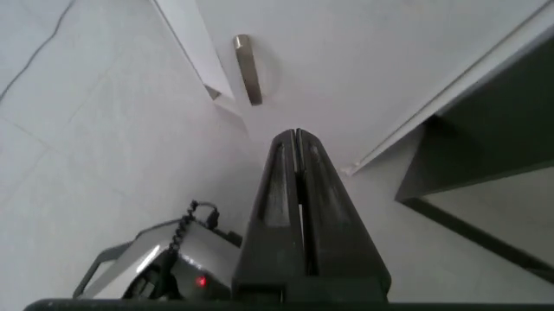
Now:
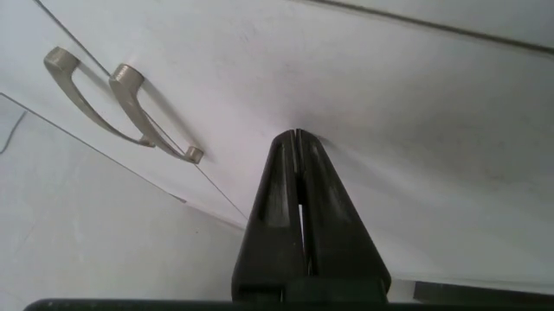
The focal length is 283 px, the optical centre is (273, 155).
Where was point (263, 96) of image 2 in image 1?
out of view
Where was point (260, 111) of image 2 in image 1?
out of view
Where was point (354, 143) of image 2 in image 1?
out of view
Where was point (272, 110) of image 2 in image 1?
out of view
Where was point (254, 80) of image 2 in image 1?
out of view
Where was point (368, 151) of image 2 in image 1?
out of view
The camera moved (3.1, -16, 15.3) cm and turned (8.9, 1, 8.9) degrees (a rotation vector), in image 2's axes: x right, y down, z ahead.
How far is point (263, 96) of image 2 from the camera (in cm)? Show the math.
Match in image 1: out of view, so can't triangulate
Estimated depth: about 15.2 cm
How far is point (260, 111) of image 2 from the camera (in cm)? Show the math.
Match in image 1: out of view, so can't triangulate
Estimated depth: about 16.9 cm
